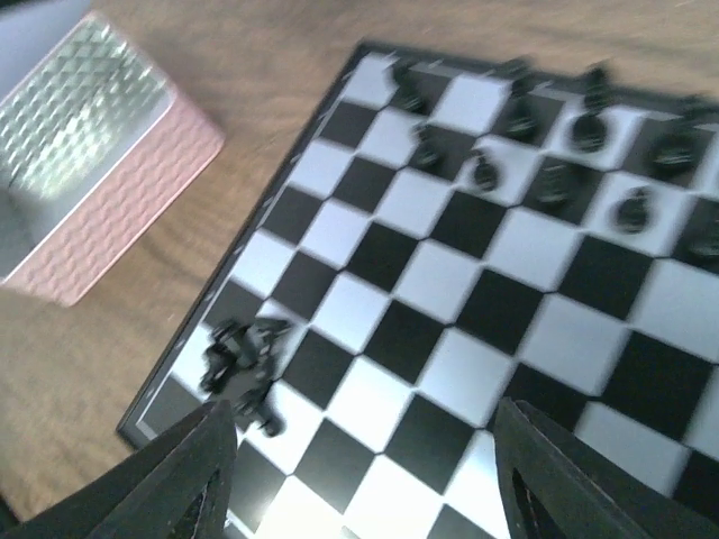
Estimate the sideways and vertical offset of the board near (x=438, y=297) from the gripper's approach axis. It's 3.5 cm right and 2.7 cm down in the gripper's frame.
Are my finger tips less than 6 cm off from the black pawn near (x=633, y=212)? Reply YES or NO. NO
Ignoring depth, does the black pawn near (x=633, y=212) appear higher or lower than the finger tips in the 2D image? The black pawn near (x=633, y=212) is higher in the 2D image.
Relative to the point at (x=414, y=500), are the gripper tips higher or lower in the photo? In the photo, the gripper tips appear higher than the point at (x=414, y=500).
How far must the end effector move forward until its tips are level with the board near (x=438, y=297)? About 10.9 cm, forward only.
